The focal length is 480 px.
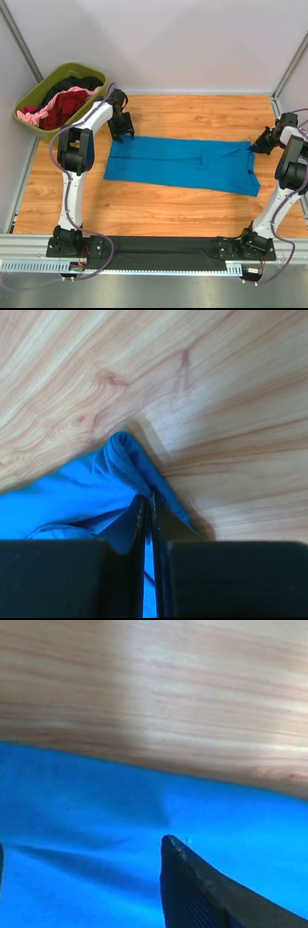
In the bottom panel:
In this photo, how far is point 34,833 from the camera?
14.2 centimetres

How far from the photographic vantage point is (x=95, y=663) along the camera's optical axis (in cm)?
12.0

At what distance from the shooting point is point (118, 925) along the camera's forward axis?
185mm

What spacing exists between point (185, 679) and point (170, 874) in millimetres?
53

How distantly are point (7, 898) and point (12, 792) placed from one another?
1.87 inches

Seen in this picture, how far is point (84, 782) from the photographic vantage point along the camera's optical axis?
0.136 m

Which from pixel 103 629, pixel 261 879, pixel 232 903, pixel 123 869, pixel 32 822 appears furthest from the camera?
pixel 261 879

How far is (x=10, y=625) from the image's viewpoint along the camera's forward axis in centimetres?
10.7

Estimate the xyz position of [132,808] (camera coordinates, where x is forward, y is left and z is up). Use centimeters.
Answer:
(14.8, 0.7, -1.1)

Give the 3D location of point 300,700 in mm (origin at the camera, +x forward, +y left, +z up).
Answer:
(151, -43, 22)

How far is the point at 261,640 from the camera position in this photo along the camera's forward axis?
0.133 meters

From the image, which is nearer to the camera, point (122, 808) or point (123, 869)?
point (122, 808)

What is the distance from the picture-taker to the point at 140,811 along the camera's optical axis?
150 millimetres

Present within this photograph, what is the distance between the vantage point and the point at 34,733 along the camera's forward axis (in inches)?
4.98

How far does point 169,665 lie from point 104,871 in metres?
0.075

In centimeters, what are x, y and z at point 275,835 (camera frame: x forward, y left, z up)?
(17.7, -4.2, -2.2)

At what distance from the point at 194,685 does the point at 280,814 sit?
0.063 metres

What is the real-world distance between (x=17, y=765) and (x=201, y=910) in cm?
6.2

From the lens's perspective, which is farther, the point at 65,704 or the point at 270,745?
the point at 270,745

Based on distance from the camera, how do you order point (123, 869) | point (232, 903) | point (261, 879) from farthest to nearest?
point (261, 879) > point (123, 869) > point (232, 903)

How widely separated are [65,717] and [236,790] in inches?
2.59

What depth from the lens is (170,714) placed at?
5.42 inches

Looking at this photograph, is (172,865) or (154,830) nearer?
(172,865)
